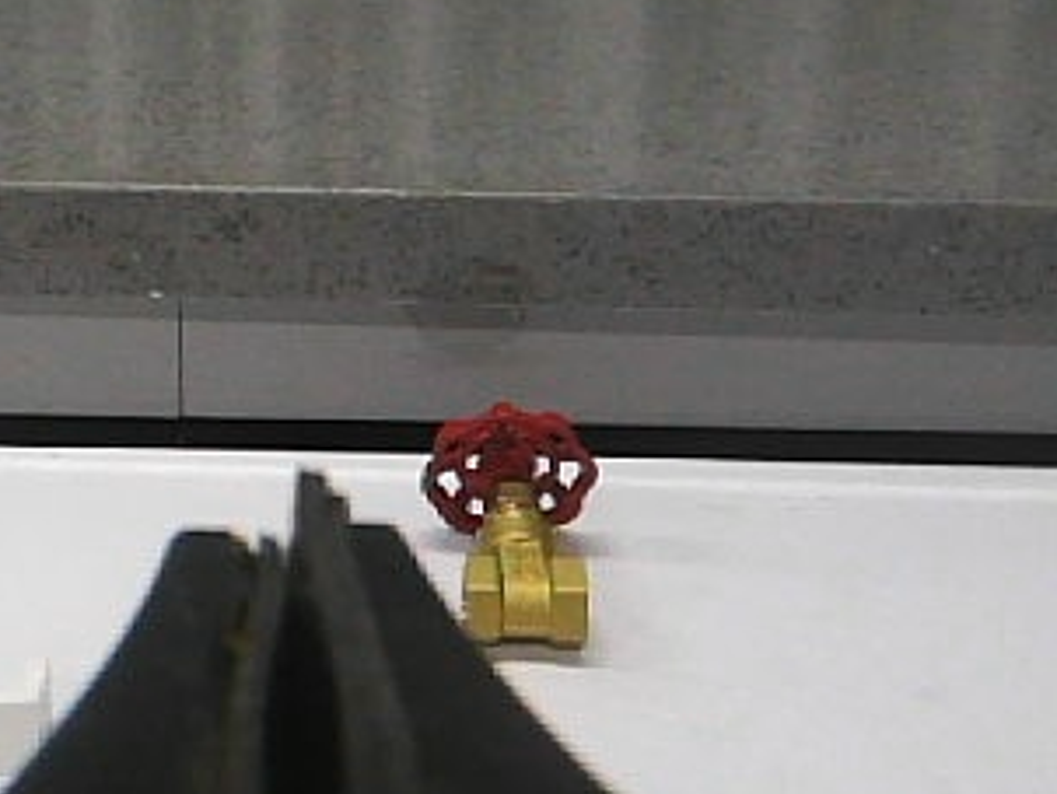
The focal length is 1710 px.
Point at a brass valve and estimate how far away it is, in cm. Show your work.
Position in the image: (523, 575)
Edges: (467, 564), (582, 564)
Size in the image = 582 − 467 = 115 px
Physical size ≈ 3.2 cm
Distance from the camera = focal length × physical size / size in the image = 1710 × 3.2 / 115 = 47.6 cm
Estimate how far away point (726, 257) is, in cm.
56.0
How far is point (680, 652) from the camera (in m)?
0.481
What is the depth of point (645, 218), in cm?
55.5
